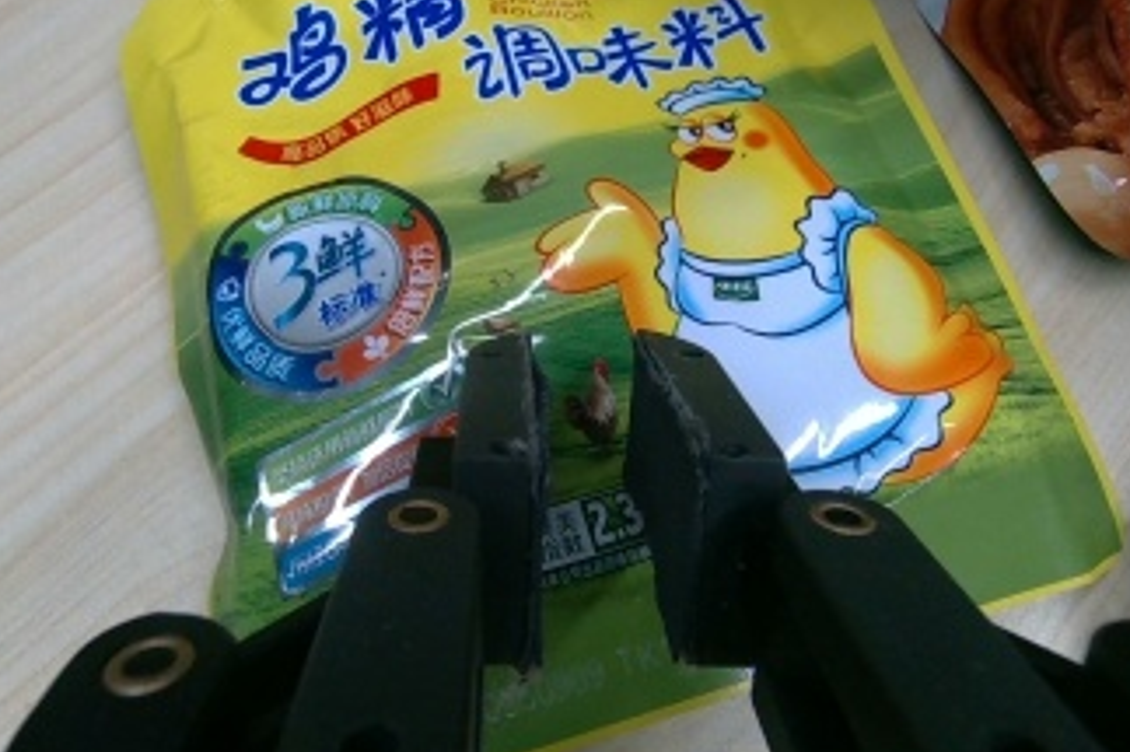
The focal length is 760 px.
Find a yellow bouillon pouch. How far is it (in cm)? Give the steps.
Position in the image: (571, 134)
Edge pixels: (182, 374), (985, 239)
Apparent size = √((985 - 182)² + (374 - 239)²) = 814 px
True size ≈ 14.1 cm
Depth = focal length · true size / apparent size = 760 · 14.1 / 814 = 13.2 cm
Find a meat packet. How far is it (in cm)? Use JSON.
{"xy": [1096, 22], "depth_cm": 15.1}
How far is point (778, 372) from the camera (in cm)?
11.5
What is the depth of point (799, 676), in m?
0.066
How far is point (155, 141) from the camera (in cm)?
15.2
